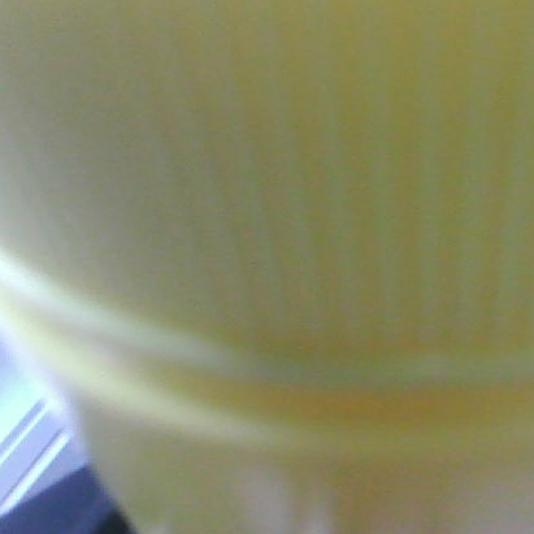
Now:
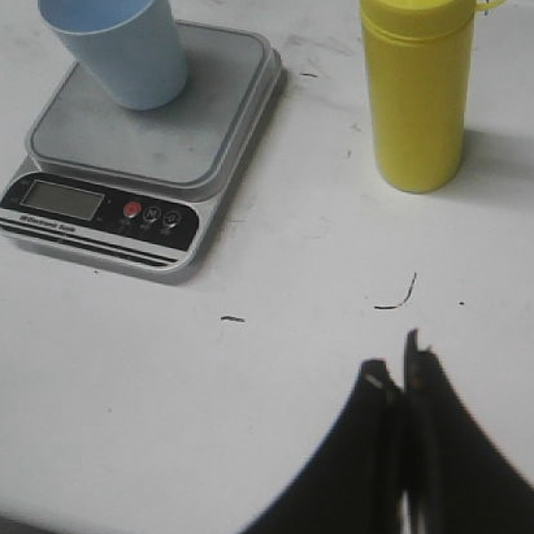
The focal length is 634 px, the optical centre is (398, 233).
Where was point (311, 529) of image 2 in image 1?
on the gripper
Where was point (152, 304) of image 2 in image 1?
out of view
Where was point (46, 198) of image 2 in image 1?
out of view
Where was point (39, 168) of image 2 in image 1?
out of view
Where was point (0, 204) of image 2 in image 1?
out of view
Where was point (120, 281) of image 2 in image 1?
out of view
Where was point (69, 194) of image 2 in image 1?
out of view
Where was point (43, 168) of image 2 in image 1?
out of view
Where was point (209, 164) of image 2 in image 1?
out of view
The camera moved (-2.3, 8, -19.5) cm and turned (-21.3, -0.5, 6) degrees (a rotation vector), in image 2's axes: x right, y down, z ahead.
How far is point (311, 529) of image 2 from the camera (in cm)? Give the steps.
Same point in image 1: it moves with the camera, so can't triangulate
Estimated depth ≈ 6.6 cm
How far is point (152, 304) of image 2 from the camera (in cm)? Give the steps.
Same point in image 1: out of view, so can't triangulate
Estimated depth ≈ 40.9 cm
